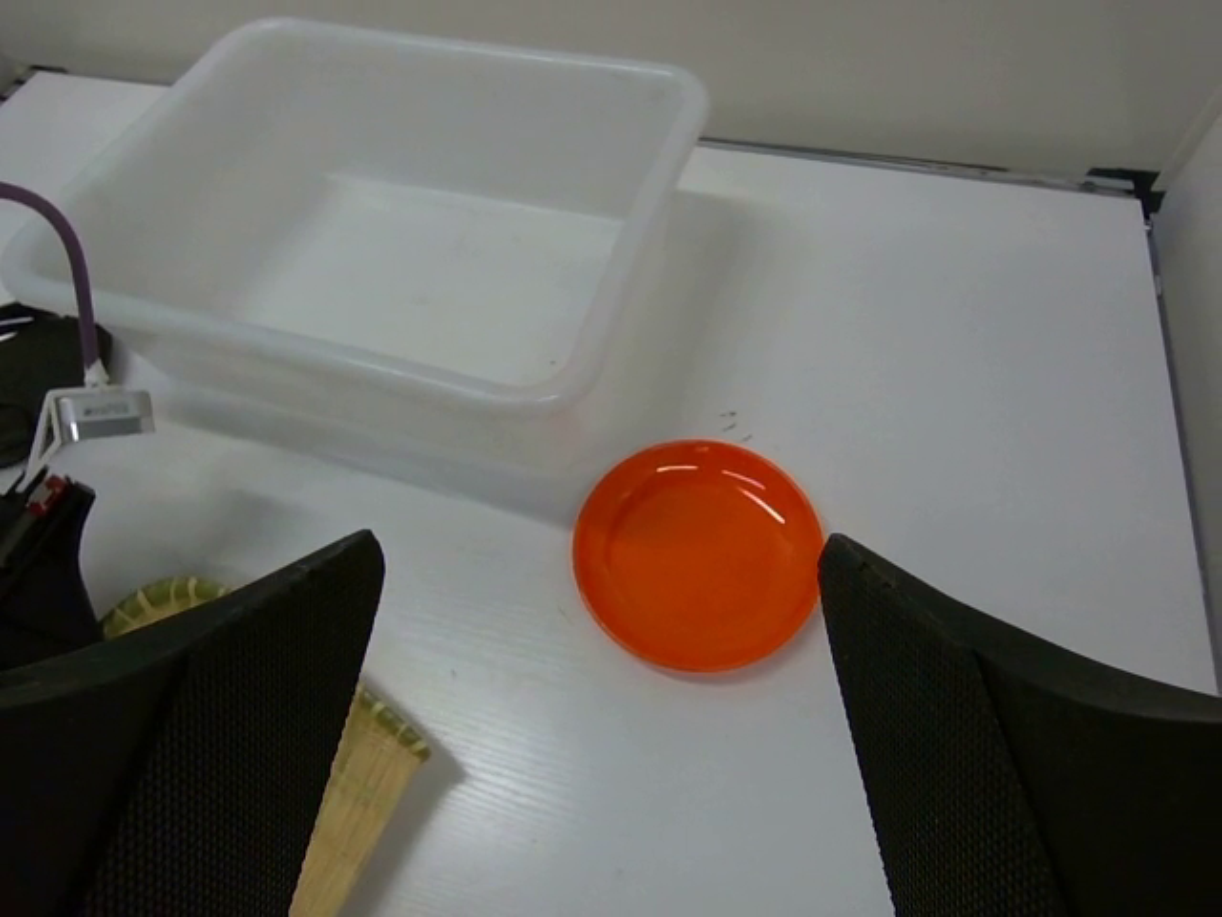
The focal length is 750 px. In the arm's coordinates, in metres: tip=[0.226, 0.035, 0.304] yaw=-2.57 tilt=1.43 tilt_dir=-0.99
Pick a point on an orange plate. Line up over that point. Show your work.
Orange plate: at (697, 539)
Where the gripper would land: (653, 784)
Error right in the picture ≈ 0.029 m
Error up in the picture ≈ 0.139 m
Picture right, in the arm's axes = (cos(yaw), sin(yaw)) = (cos(-2.57), sin(-2.57)) = (-0.841, -0.541)
Picture up, in the arm's axes = (-sin(yaw), cos(yaw)) = (0.541, -0.841)
Move = error right × picture right + error up × picture up = 0.029 × (-0.841, -0.541) + 0.139 × (0.541, -0.841) = (0.051, -0.133) m
Goal = tip + move = (0.226, 0.035) + (0.051, -0.133) = (0.277, -0.098) m
Length of the move = √(0.051² + (-0.133)²) = 0.142 m
Already lined up (within 0.02 m)? 0.142 ≥ 0.02, so no
